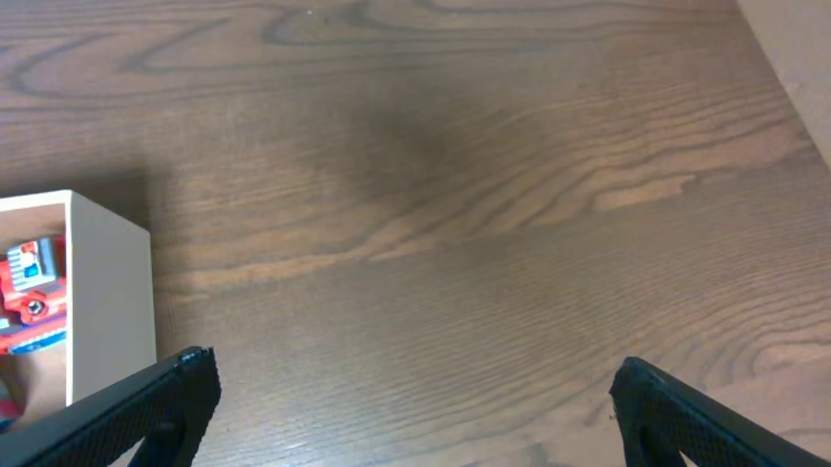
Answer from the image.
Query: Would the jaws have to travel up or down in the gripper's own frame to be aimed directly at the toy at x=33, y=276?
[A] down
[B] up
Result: A
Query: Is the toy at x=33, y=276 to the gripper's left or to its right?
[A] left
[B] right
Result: A
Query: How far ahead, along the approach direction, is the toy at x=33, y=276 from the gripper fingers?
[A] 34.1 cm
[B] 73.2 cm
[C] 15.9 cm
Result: C
